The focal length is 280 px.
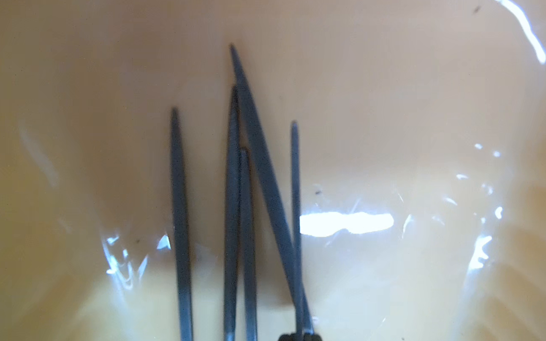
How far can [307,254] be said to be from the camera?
0.311ft

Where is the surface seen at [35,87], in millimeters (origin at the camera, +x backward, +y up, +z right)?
(-71, 17, -53)

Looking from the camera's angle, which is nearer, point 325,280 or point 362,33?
point 362,33

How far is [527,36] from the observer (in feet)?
0.230

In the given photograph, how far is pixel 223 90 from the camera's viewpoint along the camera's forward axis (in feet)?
0.242

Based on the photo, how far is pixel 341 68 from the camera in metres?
0.072

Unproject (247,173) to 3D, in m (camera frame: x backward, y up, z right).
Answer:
(-0.082, -0.001, -0.007)

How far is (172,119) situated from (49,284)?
0.054 m

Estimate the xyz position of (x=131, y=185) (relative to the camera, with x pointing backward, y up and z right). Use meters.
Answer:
(-0.082, -0.004, -0.038)

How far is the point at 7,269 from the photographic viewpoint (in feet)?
0.240

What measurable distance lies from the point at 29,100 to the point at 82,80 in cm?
1.2

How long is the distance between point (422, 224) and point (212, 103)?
0.077 m

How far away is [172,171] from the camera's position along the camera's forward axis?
80 millimetres

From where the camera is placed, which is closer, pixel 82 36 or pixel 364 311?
pixel 82 36

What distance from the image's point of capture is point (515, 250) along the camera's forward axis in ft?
0.291

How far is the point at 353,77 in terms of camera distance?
73 millimetres

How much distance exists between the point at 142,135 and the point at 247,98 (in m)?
0.028

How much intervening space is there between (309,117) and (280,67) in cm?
1.4

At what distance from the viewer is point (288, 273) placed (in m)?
0.097

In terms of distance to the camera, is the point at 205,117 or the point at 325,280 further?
the point at 325,280

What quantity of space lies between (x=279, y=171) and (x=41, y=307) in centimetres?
7.1
